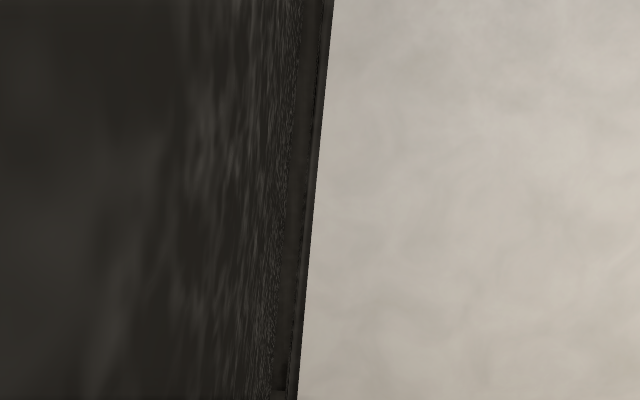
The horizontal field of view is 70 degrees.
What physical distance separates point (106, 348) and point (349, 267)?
2.12 m

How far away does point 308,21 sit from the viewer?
210.0cm

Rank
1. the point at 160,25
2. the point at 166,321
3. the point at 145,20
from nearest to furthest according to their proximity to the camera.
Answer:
the point at 145,20, the point at 160,25, the point at 166,321

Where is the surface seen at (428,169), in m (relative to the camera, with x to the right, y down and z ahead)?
(0.515, -0.145, 2.186)

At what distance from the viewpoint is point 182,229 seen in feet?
1.02

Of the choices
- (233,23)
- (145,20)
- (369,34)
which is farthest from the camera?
(369,34)

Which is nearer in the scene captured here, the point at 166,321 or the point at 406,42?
the point at 166,321

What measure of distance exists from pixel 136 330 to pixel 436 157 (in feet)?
6.75

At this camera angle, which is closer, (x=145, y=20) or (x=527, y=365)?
(x=145, y=20)

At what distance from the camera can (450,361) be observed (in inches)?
95.51

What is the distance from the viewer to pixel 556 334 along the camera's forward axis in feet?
7.87

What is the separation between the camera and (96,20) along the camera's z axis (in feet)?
0.54

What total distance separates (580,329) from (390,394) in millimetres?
1046

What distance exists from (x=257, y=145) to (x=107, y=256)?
542 millimetres

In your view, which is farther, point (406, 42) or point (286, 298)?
point (286, 298)

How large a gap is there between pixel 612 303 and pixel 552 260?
41.2cm

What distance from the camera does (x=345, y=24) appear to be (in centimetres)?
203.0

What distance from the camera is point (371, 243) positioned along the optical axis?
2268 millimetres

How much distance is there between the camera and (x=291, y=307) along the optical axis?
2.43 m

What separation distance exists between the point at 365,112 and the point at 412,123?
225 millimetres

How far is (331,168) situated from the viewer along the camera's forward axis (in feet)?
7.15

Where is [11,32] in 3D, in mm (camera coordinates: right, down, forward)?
(-80, -44, 120)

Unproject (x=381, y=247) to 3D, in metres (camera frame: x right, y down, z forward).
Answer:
(0.304, 0.234, 2.273)
